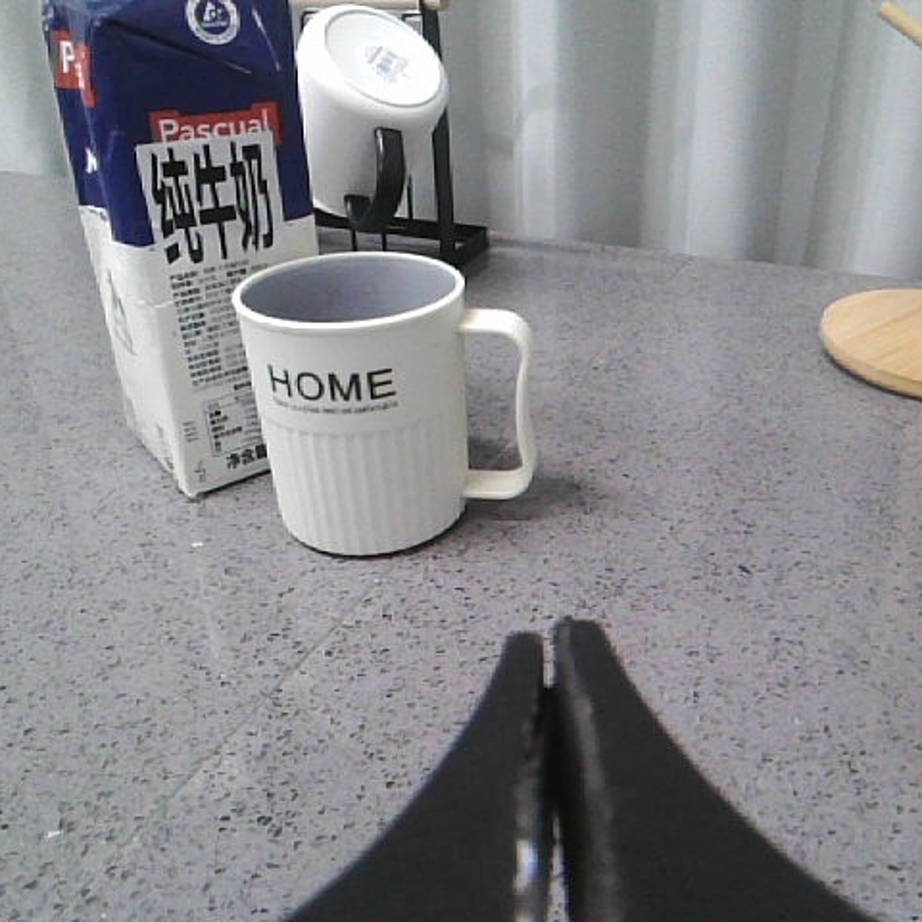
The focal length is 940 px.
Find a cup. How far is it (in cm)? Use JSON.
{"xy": [354, 335], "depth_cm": 31.3}
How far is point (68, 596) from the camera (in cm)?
34.2
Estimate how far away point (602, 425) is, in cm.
45.9
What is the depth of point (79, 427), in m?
0.46
